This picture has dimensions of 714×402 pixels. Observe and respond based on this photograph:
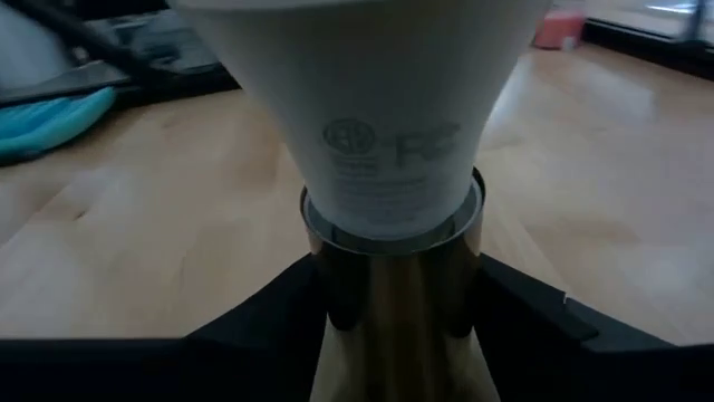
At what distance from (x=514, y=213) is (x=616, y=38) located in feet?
1.004

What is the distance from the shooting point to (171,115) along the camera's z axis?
0.395 meters

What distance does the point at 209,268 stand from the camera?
18.4 centimetres

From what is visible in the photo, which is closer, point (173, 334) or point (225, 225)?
point (173, 334)

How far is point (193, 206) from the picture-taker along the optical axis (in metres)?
0.235

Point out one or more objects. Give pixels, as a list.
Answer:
- brass-coloured cylindrical socket [396, 302]

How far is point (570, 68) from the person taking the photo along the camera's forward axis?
34.9 centimetres

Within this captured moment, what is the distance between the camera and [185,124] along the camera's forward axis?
14.38 inches

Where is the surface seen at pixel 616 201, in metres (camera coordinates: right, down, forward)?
(0.133, -0.001, 0.185)

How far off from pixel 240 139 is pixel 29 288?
0.176m

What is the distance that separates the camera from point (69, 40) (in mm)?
403

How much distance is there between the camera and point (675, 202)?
0.585 ft

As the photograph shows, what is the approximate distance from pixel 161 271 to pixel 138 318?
0.030 m

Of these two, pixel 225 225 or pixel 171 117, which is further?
pixel 171 117

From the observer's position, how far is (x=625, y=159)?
0.214 m

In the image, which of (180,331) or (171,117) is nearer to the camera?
(180,331)

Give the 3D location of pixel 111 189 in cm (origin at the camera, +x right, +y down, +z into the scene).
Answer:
(-18.5, -1.0, 26.9)

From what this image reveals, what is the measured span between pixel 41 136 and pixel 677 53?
1.886ft
